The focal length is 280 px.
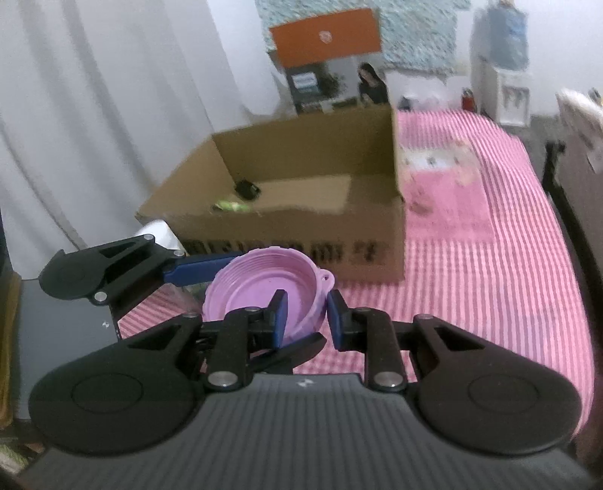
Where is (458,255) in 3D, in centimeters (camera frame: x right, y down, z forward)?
(18.0, 2.6, 30.0)

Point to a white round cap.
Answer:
[158,232]

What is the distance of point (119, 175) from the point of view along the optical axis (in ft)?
3.615

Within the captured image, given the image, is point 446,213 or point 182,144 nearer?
point 446,213

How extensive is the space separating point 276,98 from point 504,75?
1.499 m

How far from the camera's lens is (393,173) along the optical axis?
43.5 centimetres

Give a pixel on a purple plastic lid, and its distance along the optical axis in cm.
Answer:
(256, 279), 18.0 cm

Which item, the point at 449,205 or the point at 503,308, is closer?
the point at 503,308

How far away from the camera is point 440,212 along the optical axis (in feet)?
1.162

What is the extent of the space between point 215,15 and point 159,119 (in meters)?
0.652

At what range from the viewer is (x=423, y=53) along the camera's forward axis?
1.433 metres

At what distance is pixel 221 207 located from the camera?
1.517ft

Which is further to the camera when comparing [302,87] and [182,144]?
[182,144]

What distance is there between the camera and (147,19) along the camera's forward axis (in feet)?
3.200

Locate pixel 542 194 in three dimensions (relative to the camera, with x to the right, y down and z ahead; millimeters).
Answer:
(377, -62, 330)

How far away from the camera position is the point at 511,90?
3.927 ft

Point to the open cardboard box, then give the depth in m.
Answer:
(302, 196), 0.457 m

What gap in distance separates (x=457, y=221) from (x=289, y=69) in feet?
3.621

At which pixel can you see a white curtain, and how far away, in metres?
(94, 132), 0.932 metres

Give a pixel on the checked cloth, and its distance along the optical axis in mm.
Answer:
[490,264], 280 mm

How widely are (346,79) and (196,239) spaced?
1122 mm

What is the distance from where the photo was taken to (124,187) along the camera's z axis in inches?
45.11
